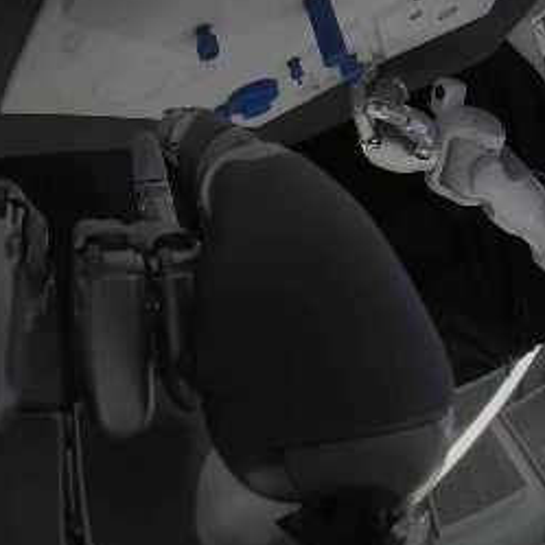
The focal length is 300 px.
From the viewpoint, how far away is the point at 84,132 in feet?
0.765

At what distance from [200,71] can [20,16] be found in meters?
0.143

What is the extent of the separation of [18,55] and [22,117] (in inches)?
2.80

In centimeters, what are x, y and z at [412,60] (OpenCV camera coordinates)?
(23.6, -25.6, 39.8)

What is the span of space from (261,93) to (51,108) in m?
0.204

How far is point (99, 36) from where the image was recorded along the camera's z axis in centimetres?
11.9

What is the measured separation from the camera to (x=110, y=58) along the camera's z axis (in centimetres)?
14.2

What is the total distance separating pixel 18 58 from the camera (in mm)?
106

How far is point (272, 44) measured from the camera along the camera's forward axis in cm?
19.8

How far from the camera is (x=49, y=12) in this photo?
0.087 metres

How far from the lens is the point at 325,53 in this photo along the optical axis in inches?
5.97

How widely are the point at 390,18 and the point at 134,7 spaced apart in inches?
9.20

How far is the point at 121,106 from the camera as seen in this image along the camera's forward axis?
20.8 centimetres

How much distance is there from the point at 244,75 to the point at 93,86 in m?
0.141

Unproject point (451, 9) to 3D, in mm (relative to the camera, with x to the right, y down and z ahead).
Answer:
(205, -207, 235)

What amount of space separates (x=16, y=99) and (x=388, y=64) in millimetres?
448

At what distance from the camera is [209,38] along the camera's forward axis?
136 millimetres

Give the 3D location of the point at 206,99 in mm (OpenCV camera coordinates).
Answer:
(-65, -140, 272)
